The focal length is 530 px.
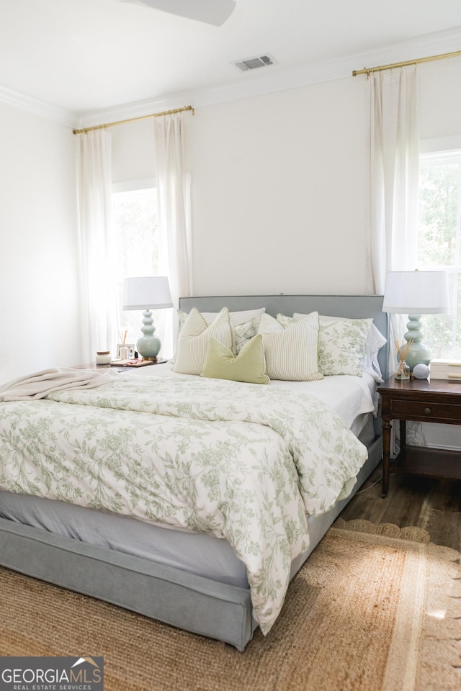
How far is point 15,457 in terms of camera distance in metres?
2.34

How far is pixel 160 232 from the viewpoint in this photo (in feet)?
15.1

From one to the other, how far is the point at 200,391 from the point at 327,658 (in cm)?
129

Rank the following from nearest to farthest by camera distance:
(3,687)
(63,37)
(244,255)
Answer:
(3,687)
(63,37)
(244,255)

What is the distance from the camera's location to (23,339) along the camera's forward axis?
14.8 feet

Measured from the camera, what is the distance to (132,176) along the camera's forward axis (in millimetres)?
4840

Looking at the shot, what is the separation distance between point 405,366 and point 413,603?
5.59 ft

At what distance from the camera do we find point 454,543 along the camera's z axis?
103 inches

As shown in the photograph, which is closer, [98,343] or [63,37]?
[63,37]

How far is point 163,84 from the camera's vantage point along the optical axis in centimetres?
427

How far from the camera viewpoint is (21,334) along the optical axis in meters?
4.49

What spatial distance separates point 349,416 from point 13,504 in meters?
1.75

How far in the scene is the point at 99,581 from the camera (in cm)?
209

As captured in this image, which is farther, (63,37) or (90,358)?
(90,358)

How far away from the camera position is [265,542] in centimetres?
176

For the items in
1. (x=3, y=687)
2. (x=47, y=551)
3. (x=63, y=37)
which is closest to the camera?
(x=3, y=687)

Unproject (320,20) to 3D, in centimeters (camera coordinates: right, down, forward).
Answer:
(55, -200, 327)

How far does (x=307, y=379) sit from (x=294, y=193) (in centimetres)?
161

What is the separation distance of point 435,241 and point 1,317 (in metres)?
3.40

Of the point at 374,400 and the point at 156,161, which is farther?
the point at 156,161

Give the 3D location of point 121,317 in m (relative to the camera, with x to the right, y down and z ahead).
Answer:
(-1.04, -0.27, 5.07)

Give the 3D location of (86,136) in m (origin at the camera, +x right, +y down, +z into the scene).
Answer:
(-1.35, -1.96, 4.95)

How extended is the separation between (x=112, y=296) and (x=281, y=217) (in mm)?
1788
